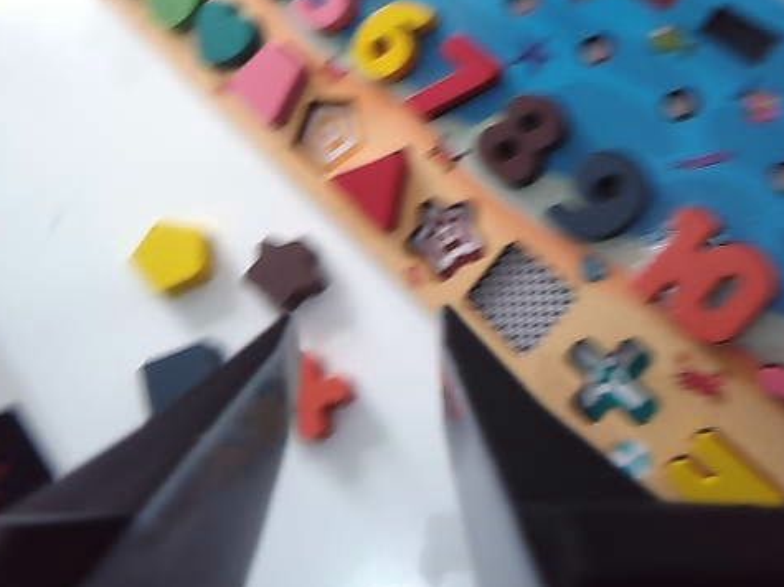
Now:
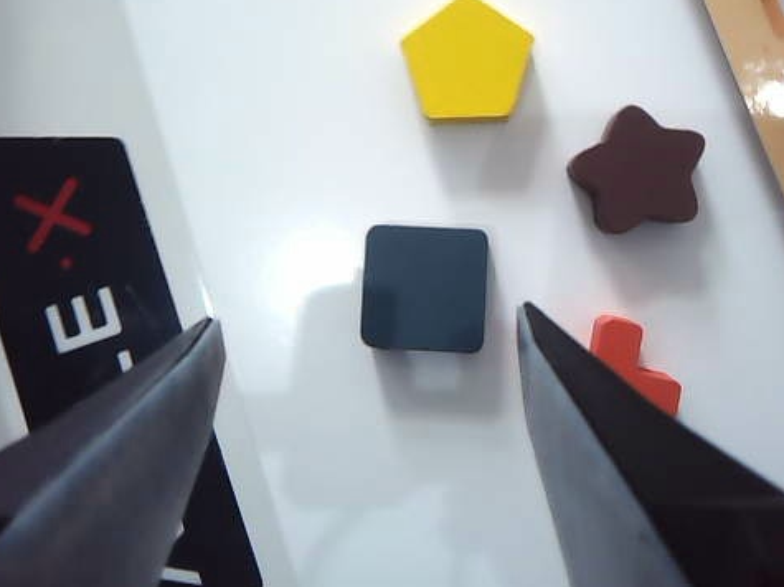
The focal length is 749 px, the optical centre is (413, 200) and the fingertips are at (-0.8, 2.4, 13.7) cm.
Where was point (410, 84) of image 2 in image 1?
[147, 277]
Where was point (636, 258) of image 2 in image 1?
[312, 319]
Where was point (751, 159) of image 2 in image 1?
[343, 240]
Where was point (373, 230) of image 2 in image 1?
[139, 370]
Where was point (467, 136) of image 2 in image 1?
[194, 293]
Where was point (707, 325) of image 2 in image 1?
[363, 340]
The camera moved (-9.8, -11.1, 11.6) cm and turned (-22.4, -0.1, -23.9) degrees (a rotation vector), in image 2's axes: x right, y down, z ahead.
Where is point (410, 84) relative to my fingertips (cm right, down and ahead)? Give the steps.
Match in image 1: (147, 277)
Lens distortion: small
Corrected for the turn = (147, 277) rotated by (22.4, 0.1, 23.9) degrees = (185, -139)
Disparity in x = 185 − 410 = -225 px
Pixels from centre = 185 − 413 = -228 px
Depth = (focal length × move right − pixels from centre × move ahead) / disparity = (749 × (-9.8) − (-228) × 11.6) / (-225) = (-7340.2 − (-2644.8)) / (-225) = -4695.4 / (-225) = 20.9 cm
Right of the camera = (x − centre x) × depth / focal length = (410 − 413) × 20.9 / 749 = -0.1 cm
Down from the camera = (y − centre y) × depth / focal length = (84 − 200) × 20.9 / 749 = -3.2 cm
Offset = (right, down, depth) − fingertips = (-0.1, -3.2, 20.9) − (-0.8, 2.4, 13.7) = (0.7, -5.6, 7.2) cm
Would the fingertips close on that exact spot? no
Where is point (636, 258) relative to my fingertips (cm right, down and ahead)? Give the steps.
Match in image 1: (312, 319)
Lens distortion: small
Corrected for the turn = (312, 319) rotated by (22.4, 0.1, 23.9) degrees = (332, -22)
Disparity in x = 332 − 636 = -304 px
Pixels from centre = 332 − 413 = -81 px
Depth = (focal length × move right − pixels from centre × move ahead) / disparity = (749 × (-9.8) − (-81) × 11.6) / (-304) = (-7340.2 − (-939.6)) / (-304) = -6400.6 / (-304) = 21.1 cm
Right of the camera = (x − centre x) × depth / focal length = (636 − 413) × 21.1 / 749 = 6.3 cm
Down from the camera = (y − centre y) × depth / focal length = (258 − 200) × 21.1 / 749 = 1.6 cm
Offset = (right, down, depth) − fingertips = (6.3, 1.6, 21.1) − (-0.8, 2.4, 13.7) = (7.1, -0.8, 7.4) cm
Would the fingertips close on that exact spot? no
